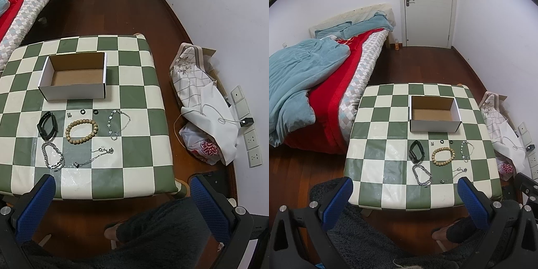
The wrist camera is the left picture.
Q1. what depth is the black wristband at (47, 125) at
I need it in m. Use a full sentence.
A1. From the lens, the black wristband at (47, 125) is about 0.396 meters away.

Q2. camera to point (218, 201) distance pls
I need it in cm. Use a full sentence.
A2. Measured from the camera, point (218, 201) is 7.7 centimeters away.

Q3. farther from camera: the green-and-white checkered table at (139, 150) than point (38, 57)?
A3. No.

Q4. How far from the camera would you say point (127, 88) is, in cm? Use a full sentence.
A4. From where the picture was taken, point (127, 88) is about 46.9 centimeters away.

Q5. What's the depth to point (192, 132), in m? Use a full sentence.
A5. The range from the camera to point (192, 132) is 0.832 meters.

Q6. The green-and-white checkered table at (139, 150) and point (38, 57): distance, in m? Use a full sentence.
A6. Point (38, 57) lies at a distance from the green-and-white checkered table at (139, 150) of about 0.500 meters.

